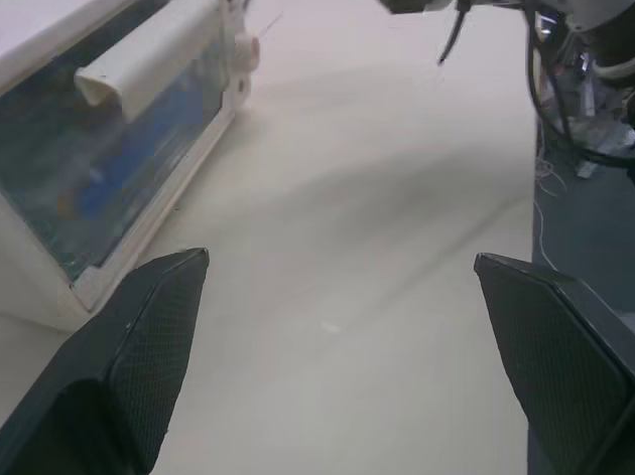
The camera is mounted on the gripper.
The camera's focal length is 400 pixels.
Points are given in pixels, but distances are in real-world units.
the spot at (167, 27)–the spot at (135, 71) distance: 4.8 centimeters
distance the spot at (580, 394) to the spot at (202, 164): 37.3 centimeters
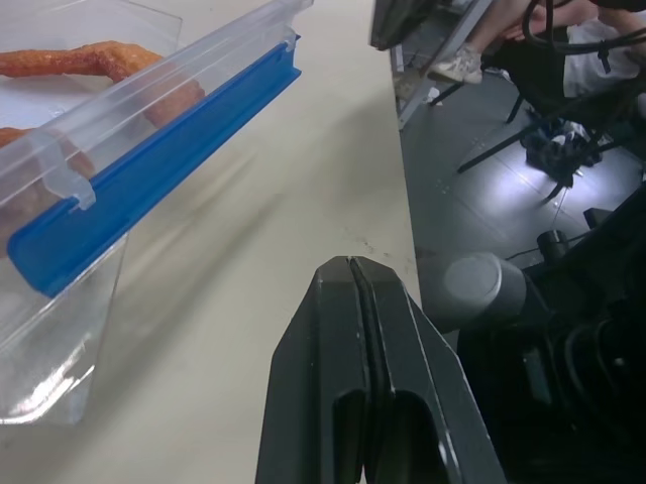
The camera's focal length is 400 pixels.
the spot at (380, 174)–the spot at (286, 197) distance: 6.9 centimeters
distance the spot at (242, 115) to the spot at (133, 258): 8.0 centimeters
